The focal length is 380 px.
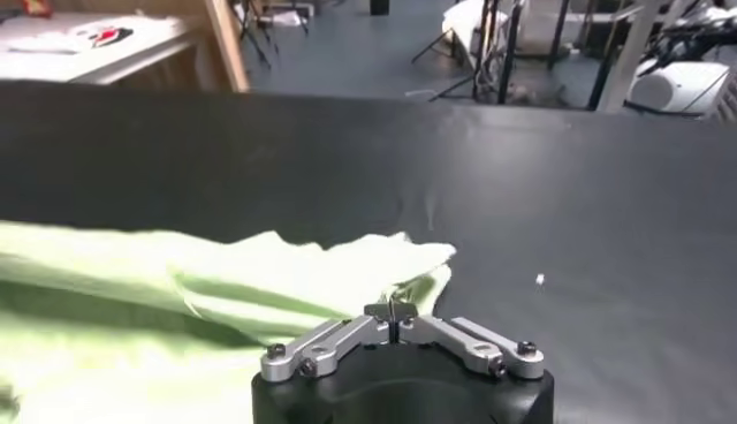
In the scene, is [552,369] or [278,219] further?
[278,219]

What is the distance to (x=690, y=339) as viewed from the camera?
0.24 meters

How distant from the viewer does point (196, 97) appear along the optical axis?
59.7cm

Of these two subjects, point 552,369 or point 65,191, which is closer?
point 552,369

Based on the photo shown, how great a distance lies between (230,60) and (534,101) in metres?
2.06

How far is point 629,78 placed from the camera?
1365 mm

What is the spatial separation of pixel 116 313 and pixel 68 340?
30mm

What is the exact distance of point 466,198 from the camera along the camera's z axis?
14.43 inches

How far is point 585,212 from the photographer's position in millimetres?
343

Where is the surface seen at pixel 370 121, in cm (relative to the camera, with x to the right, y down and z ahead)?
(0.0, -12.8, 50.4)

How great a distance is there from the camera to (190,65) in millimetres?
1169

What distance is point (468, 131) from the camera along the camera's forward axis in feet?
1.54

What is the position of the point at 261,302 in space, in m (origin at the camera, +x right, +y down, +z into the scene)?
(-0.073, 0.057, 0.255)

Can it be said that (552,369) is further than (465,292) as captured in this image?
No

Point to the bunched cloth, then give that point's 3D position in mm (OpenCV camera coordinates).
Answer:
[230,288], at (-89, 45, 240)

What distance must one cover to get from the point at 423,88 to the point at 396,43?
1229 millimetres

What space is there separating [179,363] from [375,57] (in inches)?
137.33

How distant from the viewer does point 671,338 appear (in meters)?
0.24
